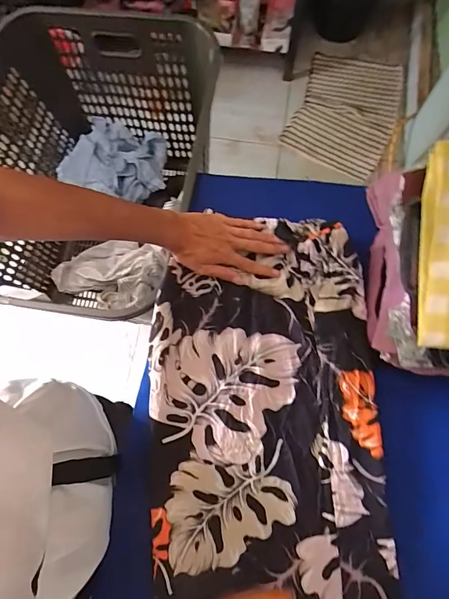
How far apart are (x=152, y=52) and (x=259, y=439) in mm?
764

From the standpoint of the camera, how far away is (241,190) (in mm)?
634

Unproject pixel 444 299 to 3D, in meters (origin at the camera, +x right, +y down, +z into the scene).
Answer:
(0.223, 0.000, 0.381)

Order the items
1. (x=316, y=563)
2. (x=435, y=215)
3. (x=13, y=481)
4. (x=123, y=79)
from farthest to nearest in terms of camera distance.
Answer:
(x=123, y=79) > (x=316, y=563) > (x=435, y=215) > (x=13, y=481)

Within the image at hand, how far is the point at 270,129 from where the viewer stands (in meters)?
1.533

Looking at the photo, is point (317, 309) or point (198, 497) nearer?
point (198, 497)

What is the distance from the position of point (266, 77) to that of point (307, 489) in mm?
1629

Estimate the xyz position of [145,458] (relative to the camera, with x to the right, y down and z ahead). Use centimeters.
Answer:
(-10.2, 20.7, 48.6)

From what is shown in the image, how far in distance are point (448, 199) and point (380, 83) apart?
1510 mm

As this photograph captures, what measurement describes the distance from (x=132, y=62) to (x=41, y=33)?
0.566ft

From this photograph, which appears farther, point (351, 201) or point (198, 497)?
point (351, 201)

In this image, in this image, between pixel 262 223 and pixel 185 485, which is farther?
pixel 262 223

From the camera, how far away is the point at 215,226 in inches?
21.68

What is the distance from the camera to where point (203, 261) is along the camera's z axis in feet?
1.772

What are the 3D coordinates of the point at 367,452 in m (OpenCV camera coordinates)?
(0.187, 0.199, 0.488)

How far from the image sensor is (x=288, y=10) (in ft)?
4.543

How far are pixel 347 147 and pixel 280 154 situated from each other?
266 mm

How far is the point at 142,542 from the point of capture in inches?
18.01

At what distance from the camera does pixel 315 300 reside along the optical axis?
54.5cm

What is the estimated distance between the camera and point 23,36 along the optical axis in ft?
2.485

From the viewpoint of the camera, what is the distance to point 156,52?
2.523ft

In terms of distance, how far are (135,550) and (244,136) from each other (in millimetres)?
1451

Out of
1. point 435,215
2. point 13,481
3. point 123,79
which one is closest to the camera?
point 13,481
